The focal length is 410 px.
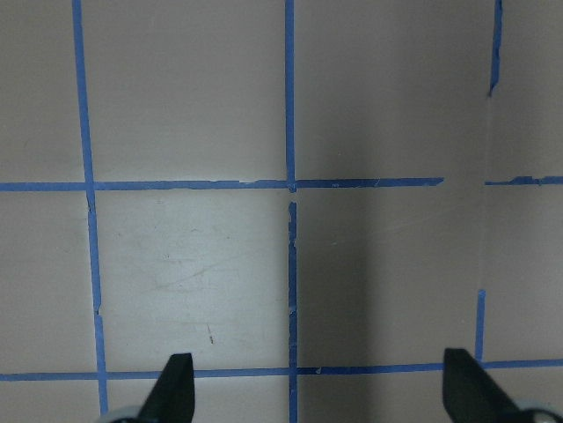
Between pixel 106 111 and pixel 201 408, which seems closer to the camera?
pixel 106 111

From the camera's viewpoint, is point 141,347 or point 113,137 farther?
point 141,347

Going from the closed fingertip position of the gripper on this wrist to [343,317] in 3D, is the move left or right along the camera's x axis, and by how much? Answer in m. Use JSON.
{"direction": "right", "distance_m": 0.063}

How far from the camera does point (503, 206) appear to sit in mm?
508

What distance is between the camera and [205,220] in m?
0.497

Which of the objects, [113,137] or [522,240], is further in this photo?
[522,240]

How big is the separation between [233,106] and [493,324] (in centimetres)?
43.0

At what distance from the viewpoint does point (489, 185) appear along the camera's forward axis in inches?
19.84

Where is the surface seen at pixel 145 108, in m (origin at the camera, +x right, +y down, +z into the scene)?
(-0.162, -0.122, 0.478)

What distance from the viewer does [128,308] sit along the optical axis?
50.7cm

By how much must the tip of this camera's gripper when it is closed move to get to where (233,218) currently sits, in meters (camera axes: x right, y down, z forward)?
(-0.074, -0.050, 0.337)

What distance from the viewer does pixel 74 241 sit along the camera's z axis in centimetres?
49.4

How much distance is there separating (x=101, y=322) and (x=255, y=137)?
0.299 metres

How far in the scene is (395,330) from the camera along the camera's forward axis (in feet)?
1.716

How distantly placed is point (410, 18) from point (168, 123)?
309 mm

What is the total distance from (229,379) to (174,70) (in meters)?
0.386

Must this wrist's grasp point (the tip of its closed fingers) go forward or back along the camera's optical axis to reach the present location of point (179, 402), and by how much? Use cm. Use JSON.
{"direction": "back", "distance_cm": 3.3}

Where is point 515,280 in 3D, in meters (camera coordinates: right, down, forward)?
(0.297, 0.086, 0.521)

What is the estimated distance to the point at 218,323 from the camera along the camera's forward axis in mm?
514

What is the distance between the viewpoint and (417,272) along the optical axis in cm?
51.4

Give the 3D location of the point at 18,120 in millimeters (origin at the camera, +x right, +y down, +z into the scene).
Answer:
(-310, -108, 474)

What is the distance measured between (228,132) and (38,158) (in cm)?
22.6

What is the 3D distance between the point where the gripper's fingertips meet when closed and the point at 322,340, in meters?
0.378

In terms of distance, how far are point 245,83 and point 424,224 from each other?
27.6cm

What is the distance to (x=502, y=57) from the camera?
0.485 metres
